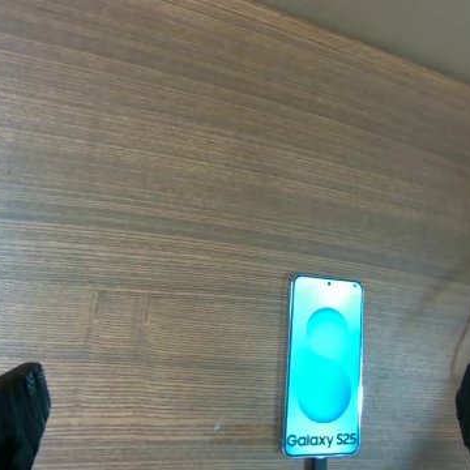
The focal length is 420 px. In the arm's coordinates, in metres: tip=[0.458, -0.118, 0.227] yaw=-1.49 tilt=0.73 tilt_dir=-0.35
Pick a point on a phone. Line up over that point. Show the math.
Phone: at (324, 385)
Going straight down, the gripper lands at: (140, 340)
Error right in the image ≈ 0.150 m
Error up in the image ≈ -0.038 m
Image right, in the arm's axes = (cos(yaw), sin(yaw)) = (cos(-1.49), sin(-1.49)) = (0.081, -0.997)
Image up, in the arm's axes = (-sin(yaw), cos(yaw)) = (0.997, 0.081)
Move = error right × image right + error up × image up = 0.150 × (0.081, -0.997) + (-0.038) × (0.997, 0.081) = (-0.026, -0.153) m
New position = tip + move = (0.458, -0.118) + (-0.026, -0.153) = (0.432, -0.271) m
Distance to move = √((-0.026)² + (-0.153)²) = 0.155 m
Lined up already (within 0.02 m)? 0.155 ≥ 0.02, so no
